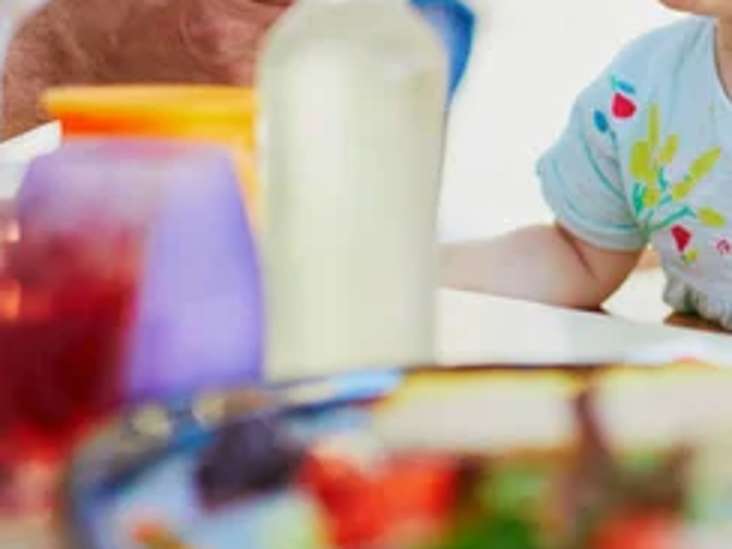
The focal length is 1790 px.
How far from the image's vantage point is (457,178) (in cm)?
470

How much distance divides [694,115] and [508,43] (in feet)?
12.0

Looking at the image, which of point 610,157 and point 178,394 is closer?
point 178,394

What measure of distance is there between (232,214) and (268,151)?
60mm

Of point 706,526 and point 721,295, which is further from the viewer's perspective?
point 721,295

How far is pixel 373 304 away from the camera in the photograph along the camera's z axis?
0.64 m

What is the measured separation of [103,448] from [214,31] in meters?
0.53

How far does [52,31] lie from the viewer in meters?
1.12

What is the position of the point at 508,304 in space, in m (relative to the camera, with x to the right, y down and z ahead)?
(0.07, 0.01, 0.89)

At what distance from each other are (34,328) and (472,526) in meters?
0.16

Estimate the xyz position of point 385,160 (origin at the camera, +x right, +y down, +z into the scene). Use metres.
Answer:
(0.01, -0.04, 0.62)

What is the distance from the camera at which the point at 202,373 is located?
1.91ft

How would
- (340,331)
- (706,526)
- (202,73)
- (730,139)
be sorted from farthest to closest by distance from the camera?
1. (730,139)
2. (202,73)
3. (340,331)
4. (706,526)

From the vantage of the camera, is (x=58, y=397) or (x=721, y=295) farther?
(x=721, y=295)

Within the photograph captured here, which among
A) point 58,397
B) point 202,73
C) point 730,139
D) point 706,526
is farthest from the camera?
point 730,139

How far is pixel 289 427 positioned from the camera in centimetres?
53

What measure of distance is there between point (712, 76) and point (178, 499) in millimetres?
935

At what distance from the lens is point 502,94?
5.01 m

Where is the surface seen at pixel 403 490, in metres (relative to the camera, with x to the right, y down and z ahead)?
(0.01, 0.05, 0.45)

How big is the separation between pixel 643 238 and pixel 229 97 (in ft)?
2.37

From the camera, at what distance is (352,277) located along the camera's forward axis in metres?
0.64

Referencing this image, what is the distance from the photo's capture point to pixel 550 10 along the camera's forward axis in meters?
4.89

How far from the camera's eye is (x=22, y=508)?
0.52 m
